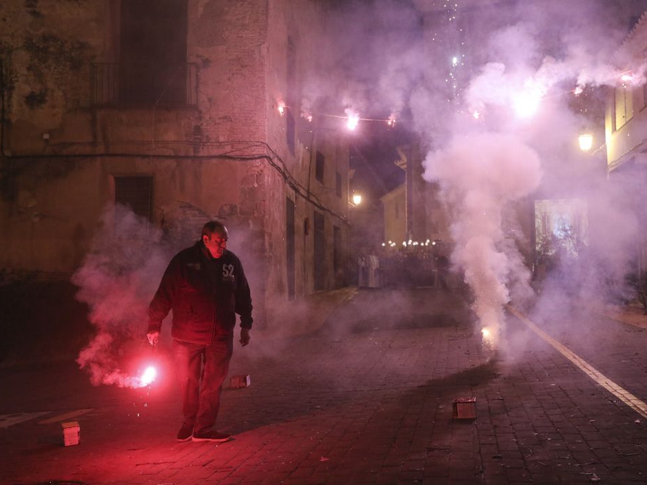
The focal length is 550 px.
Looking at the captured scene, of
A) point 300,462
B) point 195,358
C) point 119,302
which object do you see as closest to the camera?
point 300,462

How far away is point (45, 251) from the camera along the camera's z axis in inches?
440

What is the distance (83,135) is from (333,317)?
694cm

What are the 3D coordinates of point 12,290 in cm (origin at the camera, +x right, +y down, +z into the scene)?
(-625, 96, 1106)

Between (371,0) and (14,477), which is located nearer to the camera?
(14,477)

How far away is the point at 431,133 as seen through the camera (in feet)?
70.3

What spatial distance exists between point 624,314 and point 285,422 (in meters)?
10.7

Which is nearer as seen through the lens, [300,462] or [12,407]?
[300,462]

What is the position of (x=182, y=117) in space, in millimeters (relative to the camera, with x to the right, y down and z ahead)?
(-2922, -2587, 11376)

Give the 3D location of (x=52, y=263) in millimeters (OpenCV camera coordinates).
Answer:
(-5516, 427, 11188)

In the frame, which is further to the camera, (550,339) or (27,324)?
(27,324)

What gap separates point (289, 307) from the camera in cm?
1338

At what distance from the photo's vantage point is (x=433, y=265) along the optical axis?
75.5 ft

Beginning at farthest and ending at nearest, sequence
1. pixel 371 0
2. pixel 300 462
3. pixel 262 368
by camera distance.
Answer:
1. pixel 371 0
2. pixel 262 368
3. pixel 300 462

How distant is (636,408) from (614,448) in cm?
121

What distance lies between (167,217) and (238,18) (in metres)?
4.38

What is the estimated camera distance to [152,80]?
38.2 feet

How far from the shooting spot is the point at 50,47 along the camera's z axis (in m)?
11.3

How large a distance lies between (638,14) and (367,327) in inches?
480

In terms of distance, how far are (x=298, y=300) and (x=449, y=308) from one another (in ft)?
13.4

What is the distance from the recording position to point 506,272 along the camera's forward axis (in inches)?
410

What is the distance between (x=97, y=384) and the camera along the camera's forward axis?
7.79 m

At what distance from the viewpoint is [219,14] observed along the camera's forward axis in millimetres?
11403
